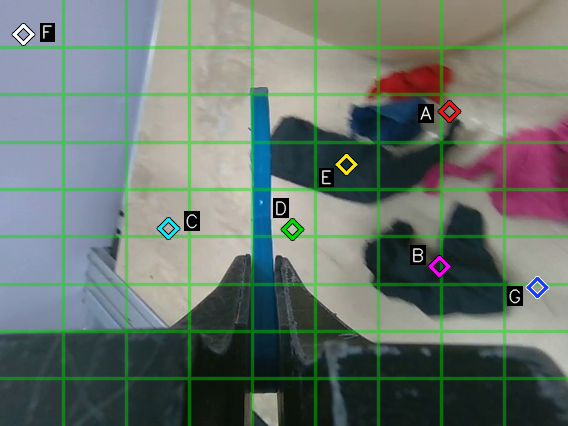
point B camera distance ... 26 centimetres
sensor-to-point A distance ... 26 centimetres
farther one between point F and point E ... point F
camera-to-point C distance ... 46 centimetres
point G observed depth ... 23 centimetres
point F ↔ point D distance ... 38 centimetres
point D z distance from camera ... 34 centimetres
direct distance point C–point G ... 37 centimetres
